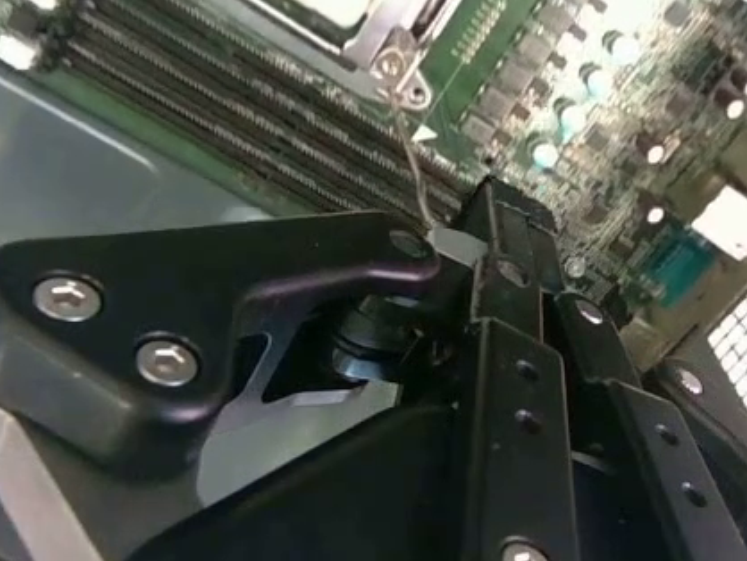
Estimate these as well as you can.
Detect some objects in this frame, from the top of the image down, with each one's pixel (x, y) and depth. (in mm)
1. black memory slot: [90, 65], 221 mm
2. black memory slot: [154, 75], 225 mm

